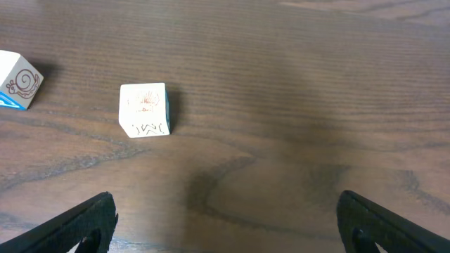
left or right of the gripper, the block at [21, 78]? left
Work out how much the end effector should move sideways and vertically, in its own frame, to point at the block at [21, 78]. left: 14.3 centimeters, up: 3.5 centimeters
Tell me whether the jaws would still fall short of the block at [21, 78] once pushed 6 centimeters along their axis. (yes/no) yes
